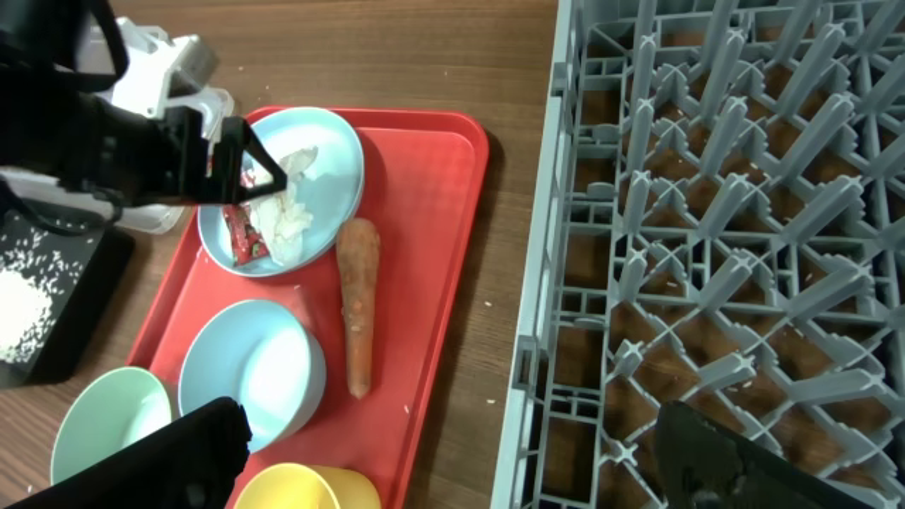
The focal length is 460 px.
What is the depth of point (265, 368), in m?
0.395
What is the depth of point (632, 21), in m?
0.406
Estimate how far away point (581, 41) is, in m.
0.408
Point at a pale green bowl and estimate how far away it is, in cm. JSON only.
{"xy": [120, 410], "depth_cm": 40.6}
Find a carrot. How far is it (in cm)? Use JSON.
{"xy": [357, 238], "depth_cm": 37.8}
